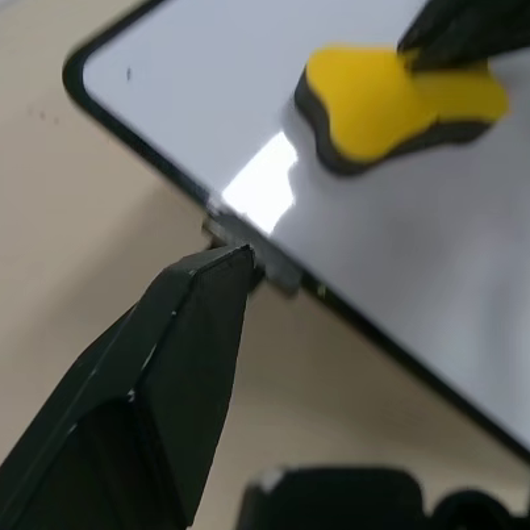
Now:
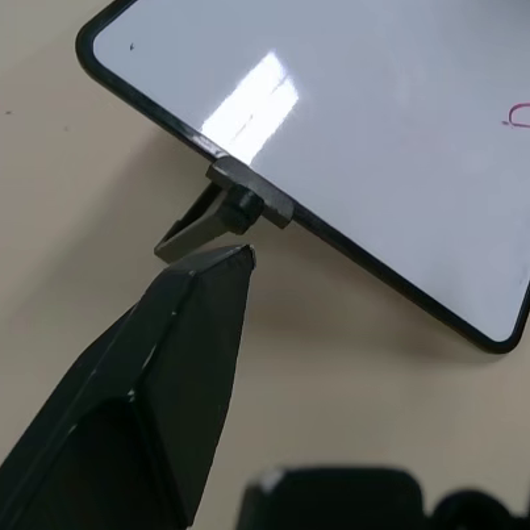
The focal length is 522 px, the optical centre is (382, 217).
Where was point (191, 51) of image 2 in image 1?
[200, 82]
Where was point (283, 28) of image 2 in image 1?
hidden
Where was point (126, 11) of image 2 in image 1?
[129, 33]
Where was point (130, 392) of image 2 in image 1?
on the gripper
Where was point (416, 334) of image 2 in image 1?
[448, 431]
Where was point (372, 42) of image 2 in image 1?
hidden
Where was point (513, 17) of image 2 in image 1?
out of view
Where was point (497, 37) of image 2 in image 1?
out of view
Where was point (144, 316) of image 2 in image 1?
on the gripper
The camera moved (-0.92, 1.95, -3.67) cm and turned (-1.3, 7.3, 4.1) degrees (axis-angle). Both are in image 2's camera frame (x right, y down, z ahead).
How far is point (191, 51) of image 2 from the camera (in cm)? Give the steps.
Same point in image 1: (200, 82)
Lens distortion: small
With the camera's turn undone = (200, 82) rotated by (1.3, -7.3, -4.1) degrees = (110, 78)
Shift in x = 110 - 191 = -81 px
Pixels from centre = 110 - 382 = -272 px
Depth = (focal length * move right - pixels from centre * move ahead) / shift = (522 * (-0.92) - (-272) * (-3.67)) / (-81) = (-480.24 - 998.24) / (-81) = -1478.48 / (-81) = 18.3 cm
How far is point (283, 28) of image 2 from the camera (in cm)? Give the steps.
Same point in image 1: hidden, so can't triangulate
Estimated depth ≈ 20.5 cm
